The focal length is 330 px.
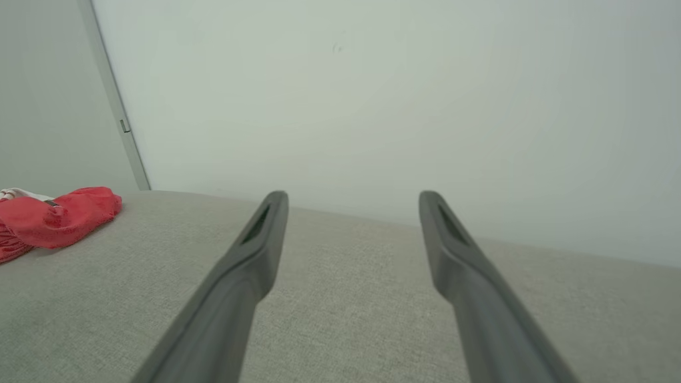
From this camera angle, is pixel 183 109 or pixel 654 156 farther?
pixel 183 109

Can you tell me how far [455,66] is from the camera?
0.51m

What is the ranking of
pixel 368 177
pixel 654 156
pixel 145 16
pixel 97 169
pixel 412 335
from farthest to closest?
pixel 97 169 > pixel 145 16 > pixel 368 177 > pixel 654 156 > pixel 412 335

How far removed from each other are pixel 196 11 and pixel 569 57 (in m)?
0.70

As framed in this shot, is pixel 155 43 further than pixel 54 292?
Yes

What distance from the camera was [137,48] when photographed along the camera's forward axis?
79.8 centimetres

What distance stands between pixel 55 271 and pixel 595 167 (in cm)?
77.1

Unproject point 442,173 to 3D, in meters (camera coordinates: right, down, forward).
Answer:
(0.187, -0.034, 0.584)

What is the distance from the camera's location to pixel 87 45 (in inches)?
31.22

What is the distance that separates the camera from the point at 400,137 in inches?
23.34

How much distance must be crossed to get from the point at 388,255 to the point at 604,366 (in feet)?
0.73

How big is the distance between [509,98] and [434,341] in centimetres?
39.8

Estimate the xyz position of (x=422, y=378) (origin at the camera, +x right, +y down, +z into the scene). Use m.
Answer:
(0.062, 0.140, 0.242)

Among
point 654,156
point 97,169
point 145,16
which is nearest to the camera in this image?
point 654,156

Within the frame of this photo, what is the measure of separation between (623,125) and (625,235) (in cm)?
18.1

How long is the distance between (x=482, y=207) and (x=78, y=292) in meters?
0.59

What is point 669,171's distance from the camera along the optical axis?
0.44 m

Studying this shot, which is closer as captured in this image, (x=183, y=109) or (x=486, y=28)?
(x=486, y=28)

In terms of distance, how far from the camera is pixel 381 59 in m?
0.56

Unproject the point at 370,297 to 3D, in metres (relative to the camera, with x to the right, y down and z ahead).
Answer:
(0.031, 0.106, 0.327)

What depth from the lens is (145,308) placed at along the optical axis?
1.107ft

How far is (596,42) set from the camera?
42.2cm

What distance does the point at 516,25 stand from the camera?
1.494ft
